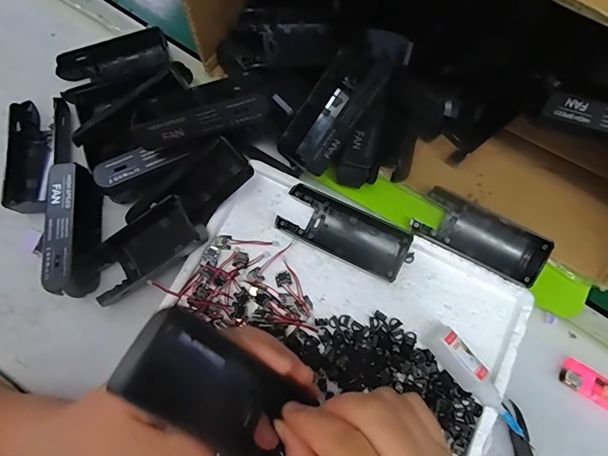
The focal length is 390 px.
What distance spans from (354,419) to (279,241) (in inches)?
7.35

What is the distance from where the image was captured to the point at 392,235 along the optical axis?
0.338 meters

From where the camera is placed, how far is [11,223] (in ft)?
1.176

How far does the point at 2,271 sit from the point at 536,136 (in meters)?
0.513

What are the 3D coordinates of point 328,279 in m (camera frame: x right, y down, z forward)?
(0.021, 0.045, 0.338)

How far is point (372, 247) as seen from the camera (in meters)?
0.341

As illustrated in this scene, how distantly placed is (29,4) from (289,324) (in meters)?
0.426

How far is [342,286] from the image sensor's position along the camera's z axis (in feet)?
1.102

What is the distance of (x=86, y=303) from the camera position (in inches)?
13.53

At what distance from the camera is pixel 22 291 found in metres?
0.346

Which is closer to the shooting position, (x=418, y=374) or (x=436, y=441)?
(x=436, y=441)

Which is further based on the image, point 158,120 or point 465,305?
point 465,305

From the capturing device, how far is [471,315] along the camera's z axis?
33.2cm

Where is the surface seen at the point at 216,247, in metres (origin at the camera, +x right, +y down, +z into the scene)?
(-0.076, 0.017, 0.340)

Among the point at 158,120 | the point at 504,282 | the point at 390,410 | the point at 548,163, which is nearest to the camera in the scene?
the point at 390,410

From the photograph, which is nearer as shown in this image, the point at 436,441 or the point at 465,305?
the point at 436,441

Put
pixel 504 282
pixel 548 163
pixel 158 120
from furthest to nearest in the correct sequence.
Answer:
1. pixel 548 163
2. pixel 504 282
3. pixel 158 120

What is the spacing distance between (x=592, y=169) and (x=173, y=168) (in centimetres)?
39.0

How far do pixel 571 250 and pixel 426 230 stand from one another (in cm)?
13.2

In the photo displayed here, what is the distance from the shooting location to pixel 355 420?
18.0cm

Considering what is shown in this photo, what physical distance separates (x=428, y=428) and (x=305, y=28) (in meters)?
0.319

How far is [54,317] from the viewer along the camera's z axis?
34.3 centimetres

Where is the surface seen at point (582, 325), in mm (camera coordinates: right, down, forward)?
(244, 85, 344)
